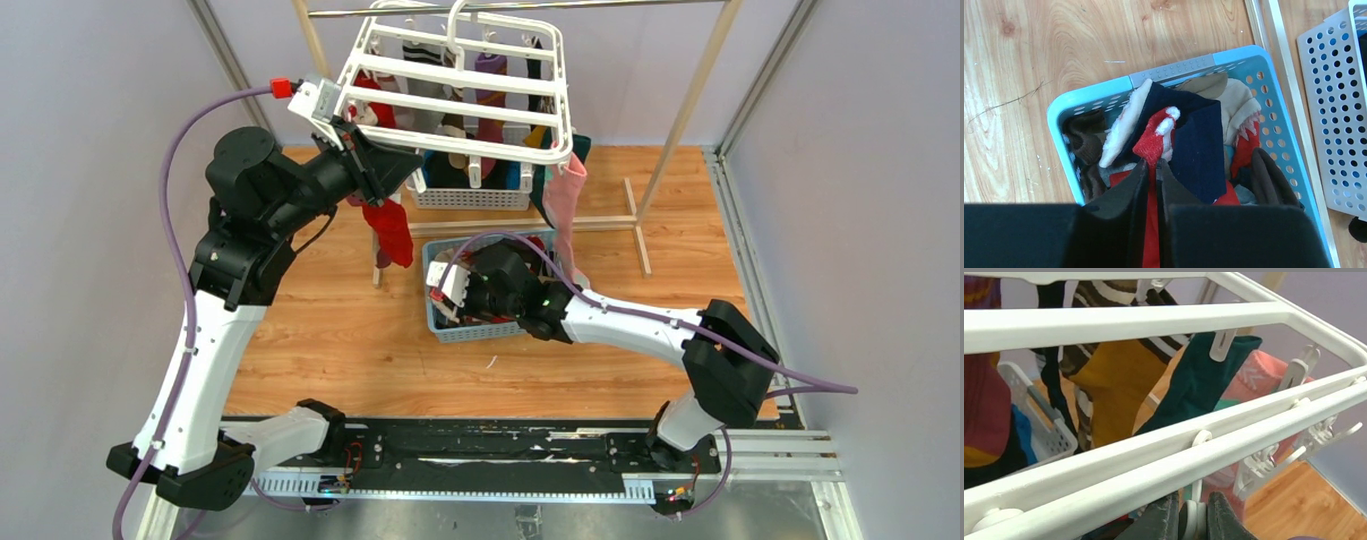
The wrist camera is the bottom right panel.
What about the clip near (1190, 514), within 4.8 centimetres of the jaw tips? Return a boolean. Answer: true
